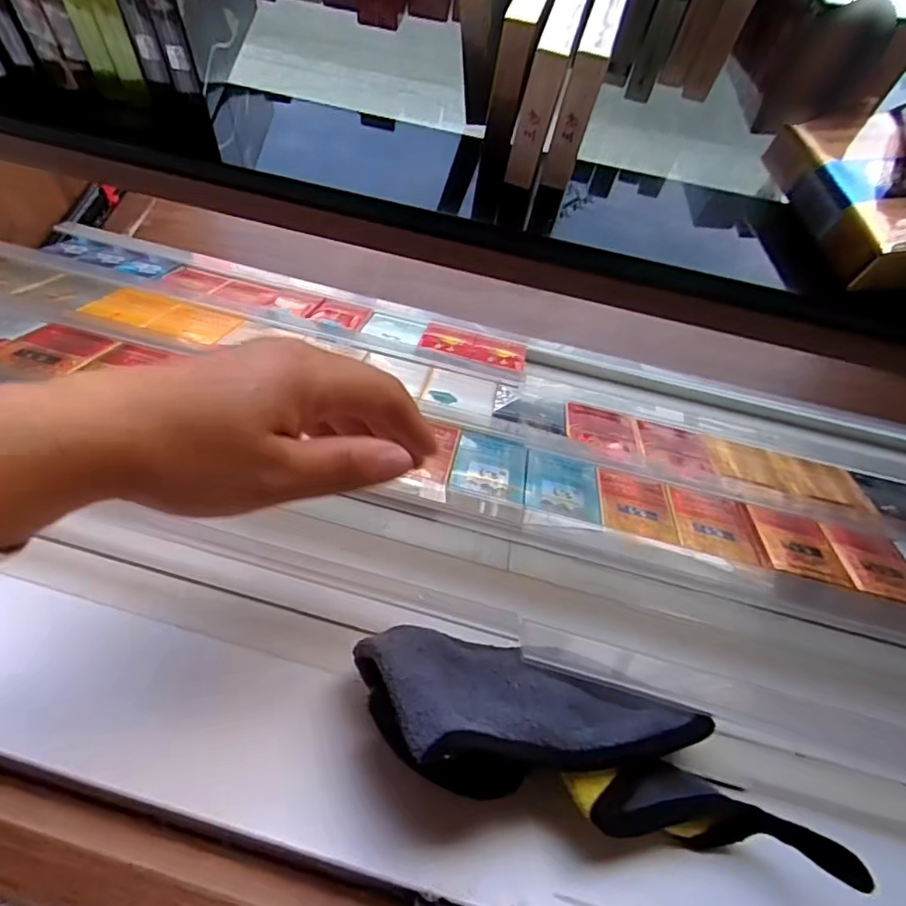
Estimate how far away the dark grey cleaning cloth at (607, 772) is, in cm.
23.5
